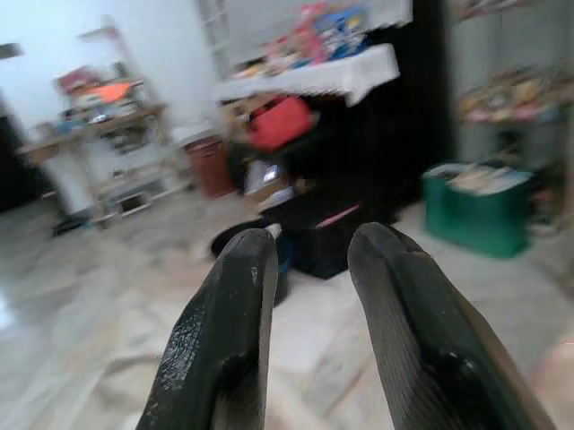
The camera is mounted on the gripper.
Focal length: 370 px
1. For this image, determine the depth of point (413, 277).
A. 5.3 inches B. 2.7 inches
B
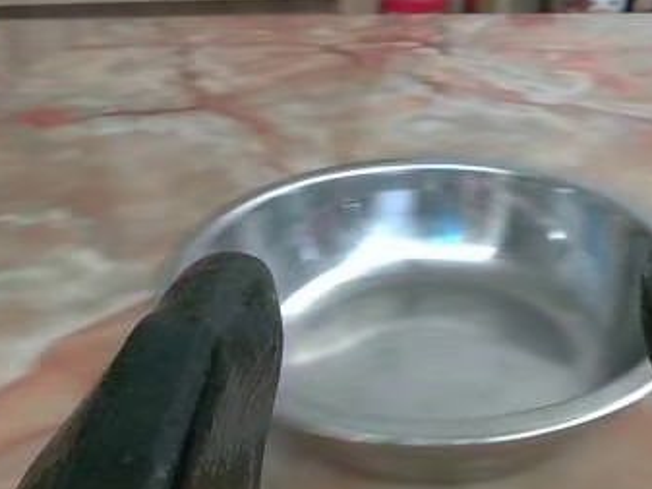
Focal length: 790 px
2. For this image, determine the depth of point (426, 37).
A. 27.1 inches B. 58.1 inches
A
